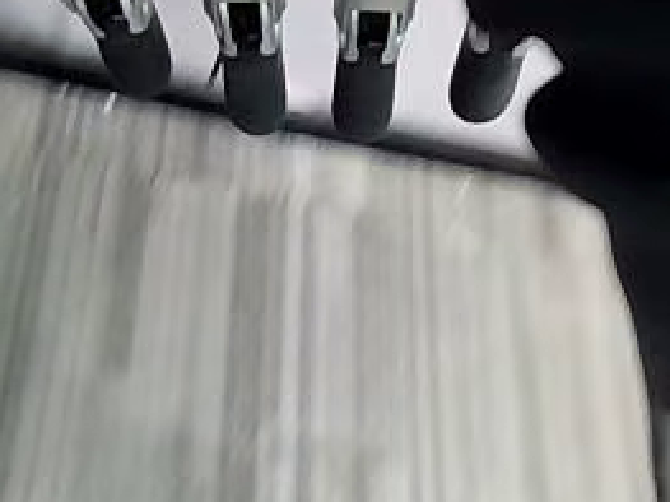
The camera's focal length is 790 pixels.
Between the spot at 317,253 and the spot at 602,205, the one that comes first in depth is the spot at 602,205.
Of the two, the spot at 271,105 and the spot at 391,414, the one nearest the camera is the spot at 271,105.
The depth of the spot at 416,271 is 74 cm.
